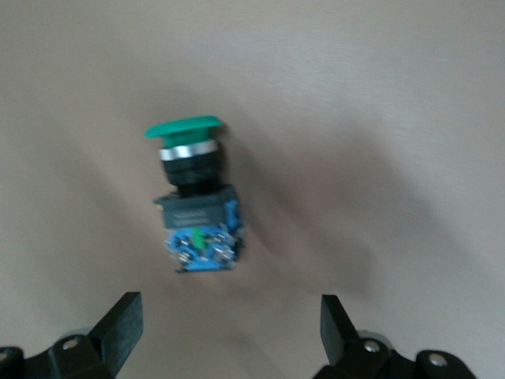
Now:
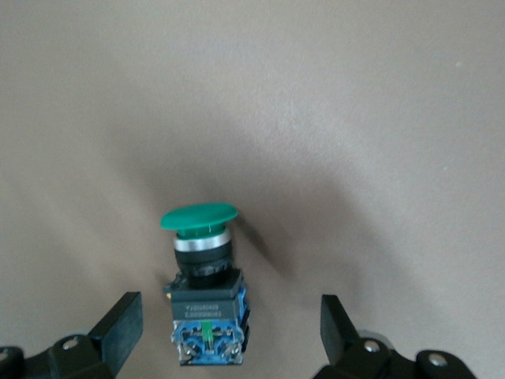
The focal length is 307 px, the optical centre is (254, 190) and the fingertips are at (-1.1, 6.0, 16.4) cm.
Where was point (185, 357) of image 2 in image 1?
[180, 265]
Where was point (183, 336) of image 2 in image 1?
[175, 244]
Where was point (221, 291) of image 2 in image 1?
[208, 197]
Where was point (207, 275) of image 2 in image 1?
[193, 182]
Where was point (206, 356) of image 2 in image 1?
[199, 262]
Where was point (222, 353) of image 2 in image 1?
[214, 259]
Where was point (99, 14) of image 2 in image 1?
out of view
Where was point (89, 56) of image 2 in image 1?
out of view
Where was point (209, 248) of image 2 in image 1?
[193, 155]
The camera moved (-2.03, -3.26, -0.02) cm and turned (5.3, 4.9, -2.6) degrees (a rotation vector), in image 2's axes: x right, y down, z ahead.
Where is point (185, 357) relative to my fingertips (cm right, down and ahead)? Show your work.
Same point in image 1: (180, 265)
Lens distortion: small
Without the rotation = (180, 265) rotated by (-5.3, -4.9, 2.6) degrees = (145, 294)
Disparity in y = 294 - 357 = -63 px
Pixels from centre = 294 - 190 = 104 px
Depth = (focal length * move down - pixels from centre * move ahead) / disparity = (307 * (-3.26) - 104 * (-0.02)) / (-63) = (-1000.82 - (-2.08)) / (-63) = -998.74 / (-63) = 15.9 cm
Right of the camera = (x - centre x) * depth / focal length = (185 - 254) * 15.9 / 307 = -3.6 cm
Down from the camera = (y - centre y) * depth / focal length = (357 - 190) * 15.9 / 307 = 8.6 cm
Offset = (right, down, depth) - fingertips = (-3.6, 8.6, 15.9) - (-1.1, 6.0, 16.4) = (-2.5, 2.6, -0.5) cm
Between the fingers? no
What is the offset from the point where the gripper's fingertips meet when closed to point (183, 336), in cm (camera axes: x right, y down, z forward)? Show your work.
Same point in image 1: (175, 244)
Lens distortion: small
Without the rotation = (175, 244) rotated by (-5.3, -4.9, 2.6) degrees = (141, 271)
Disparity in y = 271 - 336 = -65 px
Pixels from centre = 271 - 190 = 81 px
Depth = (focal length * move down - pixels from centre * move ahead) / disparity = (307 * (-3.26) - 81 * (-0.02)) / (-65) = (-1000.82 - (-1.62)) / (-65) = -999.2 / (-65) = 15.4 cm
Right of the camera = (x - centre x) * depth / focal length = (183 - 254) * 15.4 / 307 = -3.6 cm
Down from the camera = (y - centre y) * depth / focal length = (336 - 190) * 15.4 / 307 = 7.3 cm
Offset = (right, down, depth) - fingertips = (-3.6, 7.3, 15.4) - (-1.1, 6.0, 16.4) = (-2.5, 1.3, -1.0) cm
Between the fingers? maybe
